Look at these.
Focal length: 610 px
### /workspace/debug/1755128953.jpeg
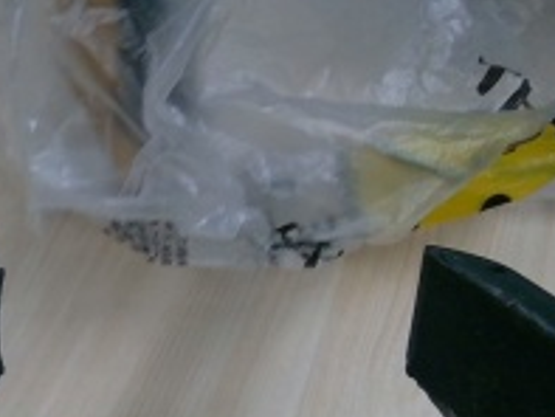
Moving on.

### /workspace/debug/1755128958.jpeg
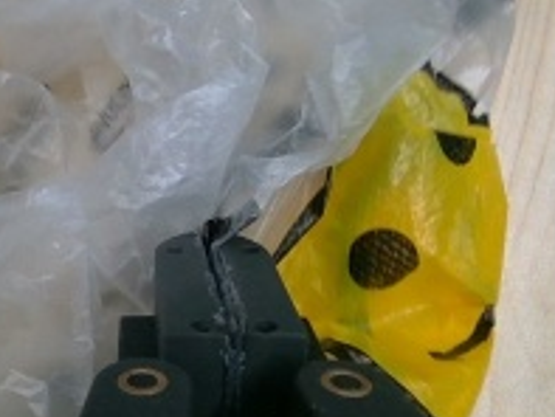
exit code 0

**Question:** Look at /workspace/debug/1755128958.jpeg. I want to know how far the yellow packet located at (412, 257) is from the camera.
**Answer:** approximately 10.0 cm

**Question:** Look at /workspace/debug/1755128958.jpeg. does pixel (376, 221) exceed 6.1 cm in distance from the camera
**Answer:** yes

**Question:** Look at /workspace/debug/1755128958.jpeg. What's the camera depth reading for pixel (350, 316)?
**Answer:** approximately 9.9 cm

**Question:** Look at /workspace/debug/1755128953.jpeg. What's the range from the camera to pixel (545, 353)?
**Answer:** approximately 8.1 cm

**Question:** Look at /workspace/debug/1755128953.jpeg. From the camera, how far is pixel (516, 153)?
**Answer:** approximately 23.9 cm

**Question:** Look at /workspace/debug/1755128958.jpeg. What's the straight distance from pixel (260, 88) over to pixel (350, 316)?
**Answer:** approximately 4.6 cm

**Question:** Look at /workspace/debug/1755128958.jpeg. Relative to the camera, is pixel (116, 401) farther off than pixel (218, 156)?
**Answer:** no

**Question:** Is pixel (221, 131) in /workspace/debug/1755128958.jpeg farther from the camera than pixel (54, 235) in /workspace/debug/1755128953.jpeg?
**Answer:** no

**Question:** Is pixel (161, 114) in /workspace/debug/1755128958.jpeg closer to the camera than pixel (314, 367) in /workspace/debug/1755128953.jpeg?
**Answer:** yes

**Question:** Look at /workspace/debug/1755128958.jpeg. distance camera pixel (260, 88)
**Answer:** approximately 11.7 cm

